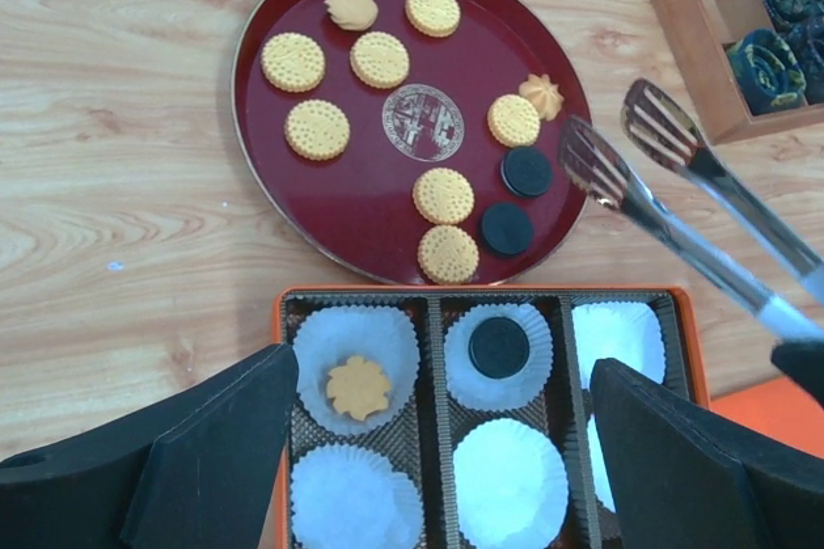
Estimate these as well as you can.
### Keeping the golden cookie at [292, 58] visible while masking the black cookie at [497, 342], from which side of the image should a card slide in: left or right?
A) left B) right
B) right

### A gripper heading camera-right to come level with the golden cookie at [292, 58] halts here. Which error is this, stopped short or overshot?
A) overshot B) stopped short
A) overshot

